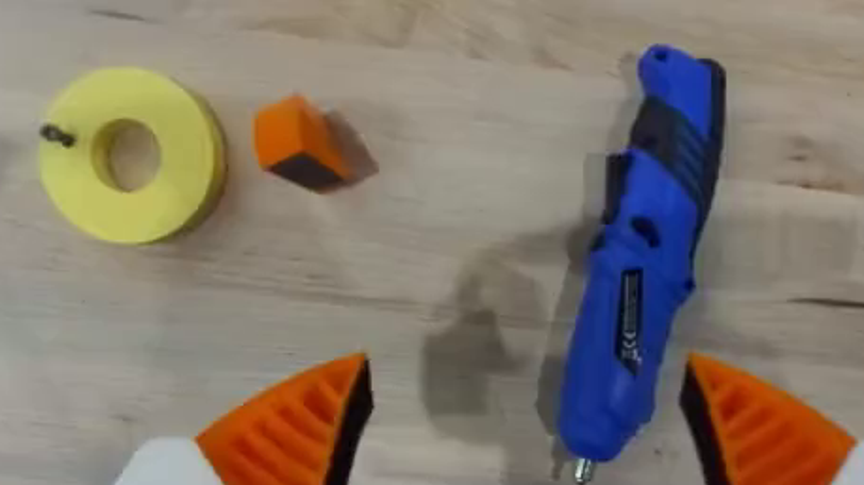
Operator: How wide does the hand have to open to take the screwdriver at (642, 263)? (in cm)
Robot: 5.4 cm
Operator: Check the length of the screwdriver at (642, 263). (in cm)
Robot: 20.0 cm
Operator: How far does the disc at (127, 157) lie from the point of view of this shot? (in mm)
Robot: 361 mm
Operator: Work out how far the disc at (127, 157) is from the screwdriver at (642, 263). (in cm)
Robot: 27.2 cm
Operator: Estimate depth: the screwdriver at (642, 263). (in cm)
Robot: 32.7 cm
